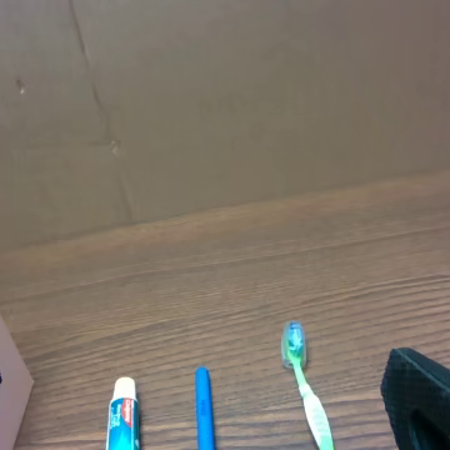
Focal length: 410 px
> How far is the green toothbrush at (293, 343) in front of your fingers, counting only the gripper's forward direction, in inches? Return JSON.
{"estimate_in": 7.3}
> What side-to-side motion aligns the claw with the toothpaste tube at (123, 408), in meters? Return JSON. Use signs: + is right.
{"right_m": -0.046}
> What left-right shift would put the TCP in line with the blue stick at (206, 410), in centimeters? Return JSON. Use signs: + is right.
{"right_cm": 1.5}
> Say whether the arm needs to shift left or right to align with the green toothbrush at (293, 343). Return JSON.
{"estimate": "right"}
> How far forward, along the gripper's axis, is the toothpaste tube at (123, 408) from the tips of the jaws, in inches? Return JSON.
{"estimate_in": 5.6}
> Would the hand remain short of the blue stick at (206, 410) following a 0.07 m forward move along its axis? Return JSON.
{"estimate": true}
